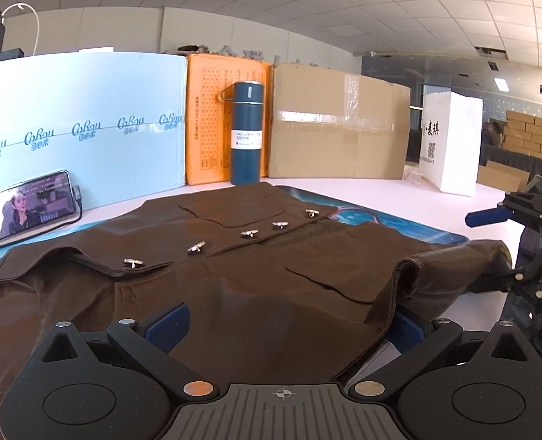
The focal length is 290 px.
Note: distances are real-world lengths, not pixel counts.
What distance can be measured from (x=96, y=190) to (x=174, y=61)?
11.51 inches

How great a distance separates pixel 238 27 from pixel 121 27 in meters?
1.910

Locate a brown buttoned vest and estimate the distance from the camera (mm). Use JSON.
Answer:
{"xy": [245, 276], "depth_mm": 248}

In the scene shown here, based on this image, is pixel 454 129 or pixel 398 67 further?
pixel 398 67

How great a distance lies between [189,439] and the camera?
0.042 m

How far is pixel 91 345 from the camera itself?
7.5cm

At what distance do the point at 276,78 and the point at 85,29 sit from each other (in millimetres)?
4003

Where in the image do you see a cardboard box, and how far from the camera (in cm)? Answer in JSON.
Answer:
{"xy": [339, 123], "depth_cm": 70.6}

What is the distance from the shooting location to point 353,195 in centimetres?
59.0

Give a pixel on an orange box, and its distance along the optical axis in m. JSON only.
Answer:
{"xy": [210, 119], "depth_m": 0.605}

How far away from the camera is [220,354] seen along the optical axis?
0.155 m

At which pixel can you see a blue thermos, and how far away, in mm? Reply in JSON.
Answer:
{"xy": [247, 131], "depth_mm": 591}

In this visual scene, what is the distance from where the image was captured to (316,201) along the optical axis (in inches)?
20.64

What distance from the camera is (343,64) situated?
5.464m

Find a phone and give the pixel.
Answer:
[30,205]

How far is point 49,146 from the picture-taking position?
36.7cm

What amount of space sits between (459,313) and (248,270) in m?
0.201

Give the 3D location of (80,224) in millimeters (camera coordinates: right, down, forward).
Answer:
(-300, 4, 389)

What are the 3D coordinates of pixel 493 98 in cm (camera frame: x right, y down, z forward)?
(399.6, -229.0, 382.4)

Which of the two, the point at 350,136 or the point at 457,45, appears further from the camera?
the point at 457,45

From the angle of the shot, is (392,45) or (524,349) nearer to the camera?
(524,349)

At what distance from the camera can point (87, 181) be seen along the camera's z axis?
1.438ft
